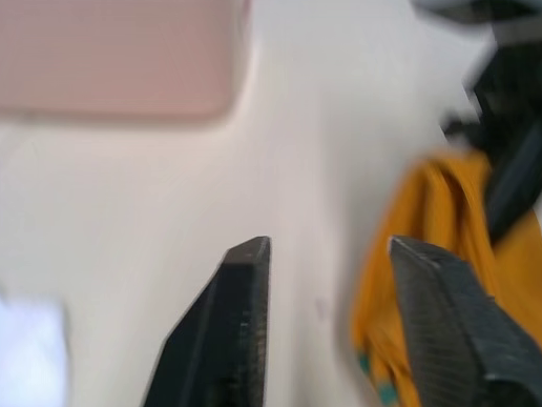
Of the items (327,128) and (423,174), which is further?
(327,128)

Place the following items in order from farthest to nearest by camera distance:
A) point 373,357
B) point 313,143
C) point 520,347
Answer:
point 313,143 → point 373,357 → point 520,347

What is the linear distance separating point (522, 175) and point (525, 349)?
134 millimetres

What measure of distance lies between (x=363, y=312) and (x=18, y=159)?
0.961 feet

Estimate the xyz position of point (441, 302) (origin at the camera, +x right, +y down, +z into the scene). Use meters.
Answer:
(0.028, 0.016, 0.066)

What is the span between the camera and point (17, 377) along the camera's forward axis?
0.191m

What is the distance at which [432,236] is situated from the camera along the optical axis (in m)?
0.165

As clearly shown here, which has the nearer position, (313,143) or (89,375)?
(89,375)

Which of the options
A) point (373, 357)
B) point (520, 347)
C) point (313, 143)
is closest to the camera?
point (520, 347)

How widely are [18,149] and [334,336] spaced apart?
0.952 ft

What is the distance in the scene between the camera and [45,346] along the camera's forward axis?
210 millimetres

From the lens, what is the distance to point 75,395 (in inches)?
7.47

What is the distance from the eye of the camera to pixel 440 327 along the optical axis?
0.216ft

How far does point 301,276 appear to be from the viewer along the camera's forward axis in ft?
0.744

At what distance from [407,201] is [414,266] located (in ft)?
0.370

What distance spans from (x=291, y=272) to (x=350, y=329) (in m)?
0.046

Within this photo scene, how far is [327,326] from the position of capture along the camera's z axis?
0.204 meters

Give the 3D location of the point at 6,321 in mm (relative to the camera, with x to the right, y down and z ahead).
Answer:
(-140, 62, 223)

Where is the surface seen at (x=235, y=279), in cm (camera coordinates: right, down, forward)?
(-0.6, 1.3, 7.4)

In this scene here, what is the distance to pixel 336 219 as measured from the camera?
10.14 inches

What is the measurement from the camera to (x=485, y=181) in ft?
0.568

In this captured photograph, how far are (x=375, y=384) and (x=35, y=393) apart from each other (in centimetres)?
14.9
